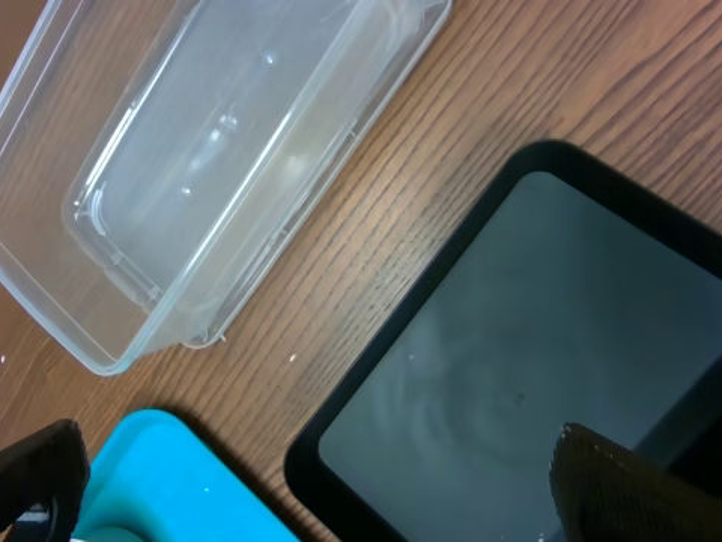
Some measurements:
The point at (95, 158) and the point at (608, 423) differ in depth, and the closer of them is the point at (608, 423).
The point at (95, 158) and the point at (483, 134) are 31.4 centimetres apart.
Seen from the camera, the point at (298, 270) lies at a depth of 35.4 centimetres.
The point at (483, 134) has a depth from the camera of 32.2 centimetres.
